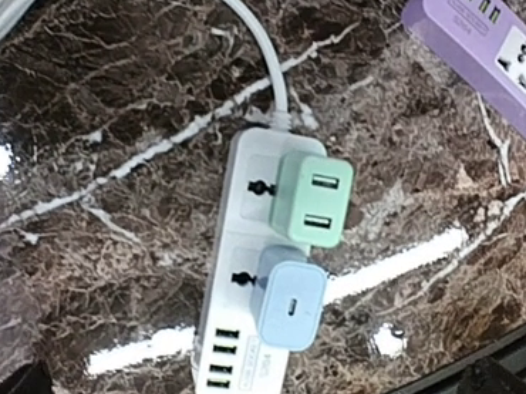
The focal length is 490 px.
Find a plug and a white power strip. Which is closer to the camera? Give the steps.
Plug: at (310, 206), depth ≈ 21.2 cm
White power strip: at (238, 370), depth ≈ 24.9 cm
Comparison: 21.2 < 24.9
Closer: plug
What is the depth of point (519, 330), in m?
0.31
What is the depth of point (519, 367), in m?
0.31
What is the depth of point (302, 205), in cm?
21.2
